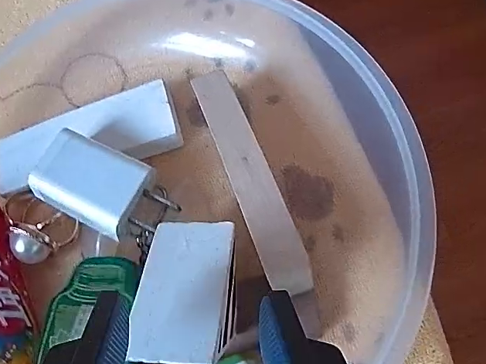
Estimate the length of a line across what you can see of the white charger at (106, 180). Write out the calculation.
Real span ≈ 3.1 cm
Edge pixels: (85, 224), (121, 152)
Span in the image = √((121 - 85)² + (224 - 152)²) = 80 px
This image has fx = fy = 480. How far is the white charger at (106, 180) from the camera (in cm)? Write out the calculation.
Distance from the camera = focal length · real span / span in the image = 480 · 3.1 / 80 = 18.6 cm
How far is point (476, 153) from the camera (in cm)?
86.7
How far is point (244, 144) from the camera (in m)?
0.170
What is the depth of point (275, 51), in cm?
21.9
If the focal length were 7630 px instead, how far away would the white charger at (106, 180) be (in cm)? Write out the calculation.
Distance from the camera = focal length · real span / span in the image = 7630 · 3.1 / 80 = 295.7 cm
